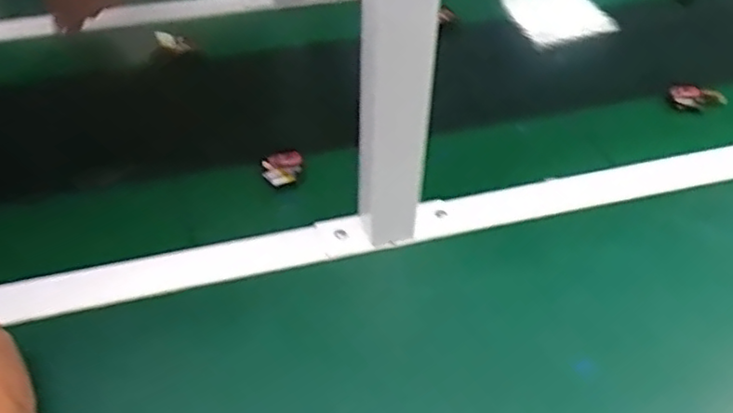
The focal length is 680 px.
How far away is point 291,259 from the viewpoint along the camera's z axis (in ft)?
1.88

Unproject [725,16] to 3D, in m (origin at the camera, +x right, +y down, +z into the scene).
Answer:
(0.816, -0.433, 1.538)

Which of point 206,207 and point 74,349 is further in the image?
point 206,207

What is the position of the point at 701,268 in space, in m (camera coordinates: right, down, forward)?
(0.267, 0.049, 0.537)

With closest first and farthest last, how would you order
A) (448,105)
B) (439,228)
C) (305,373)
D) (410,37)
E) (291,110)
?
(410,37), (305,373), (439,228), (448,105), (291,110)

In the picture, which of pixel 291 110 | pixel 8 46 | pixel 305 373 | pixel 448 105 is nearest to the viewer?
pixel 305 373

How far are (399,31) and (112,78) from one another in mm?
503

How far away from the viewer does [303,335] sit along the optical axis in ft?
1.64

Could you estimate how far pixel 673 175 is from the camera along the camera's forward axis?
63.9 cm

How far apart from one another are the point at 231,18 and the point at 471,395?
2.006 ft

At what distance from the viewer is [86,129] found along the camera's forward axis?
3.011ft

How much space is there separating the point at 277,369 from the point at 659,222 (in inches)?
12.77

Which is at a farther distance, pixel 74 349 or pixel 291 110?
pixel 291 110

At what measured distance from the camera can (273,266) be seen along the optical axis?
1.874ft

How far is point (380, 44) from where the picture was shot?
45.0cm

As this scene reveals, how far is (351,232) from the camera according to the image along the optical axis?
0.58m

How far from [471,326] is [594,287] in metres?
0.10

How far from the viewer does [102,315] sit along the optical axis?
0.52 metres

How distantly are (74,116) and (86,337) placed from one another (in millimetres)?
469

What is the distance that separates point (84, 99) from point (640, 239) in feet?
2.21

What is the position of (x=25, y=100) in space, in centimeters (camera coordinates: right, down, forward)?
(-41.4, -12.8, 82.0)

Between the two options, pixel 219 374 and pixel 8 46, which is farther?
pixel 8 46

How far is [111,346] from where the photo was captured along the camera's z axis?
50.0 centimetres
